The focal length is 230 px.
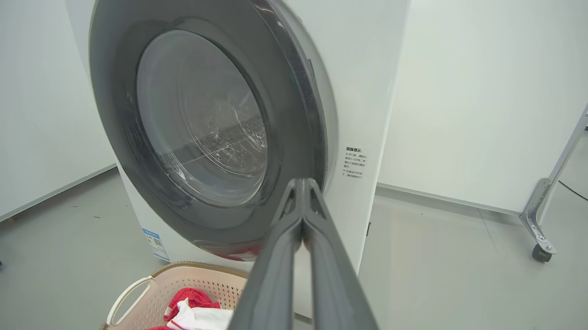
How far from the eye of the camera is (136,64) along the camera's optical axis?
1.189ft

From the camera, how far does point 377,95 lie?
0.828 feet

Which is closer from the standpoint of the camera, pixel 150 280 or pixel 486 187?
pixel 150 280

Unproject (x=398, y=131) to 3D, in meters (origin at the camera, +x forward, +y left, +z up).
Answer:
(0.818, -0.383, 0.114)

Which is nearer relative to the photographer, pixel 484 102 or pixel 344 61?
pixel 344 61

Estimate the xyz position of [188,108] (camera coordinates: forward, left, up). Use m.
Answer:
(0.414, 0.190, 0.100)

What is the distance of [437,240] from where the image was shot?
75.6cm

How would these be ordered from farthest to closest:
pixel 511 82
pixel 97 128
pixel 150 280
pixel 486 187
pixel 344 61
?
pixel 97 128 → pixel 486 187 → pixel 511 82 → pixel 150 280 → pixel 344 61

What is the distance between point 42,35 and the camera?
70.2 centimetres

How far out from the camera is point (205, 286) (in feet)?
1.661

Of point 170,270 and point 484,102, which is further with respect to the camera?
point 484,102

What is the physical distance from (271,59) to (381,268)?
65.7 cm

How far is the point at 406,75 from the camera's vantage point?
72.6cm

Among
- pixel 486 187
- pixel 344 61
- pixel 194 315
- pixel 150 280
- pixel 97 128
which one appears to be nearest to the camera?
pixel 344 61

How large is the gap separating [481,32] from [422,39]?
14.9 centimetres

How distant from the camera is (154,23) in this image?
30.4cm

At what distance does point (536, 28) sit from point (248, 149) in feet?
2.632

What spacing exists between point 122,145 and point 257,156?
27.2 centimetres

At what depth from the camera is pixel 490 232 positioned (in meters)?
0.785

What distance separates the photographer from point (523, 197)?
0.749m

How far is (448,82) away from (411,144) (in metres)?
0.230

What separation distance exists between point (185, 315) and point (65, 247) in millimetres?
635

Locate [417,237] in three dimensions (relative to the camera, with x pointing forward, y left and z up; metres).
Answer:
(0.766, -0.429, -0.255)
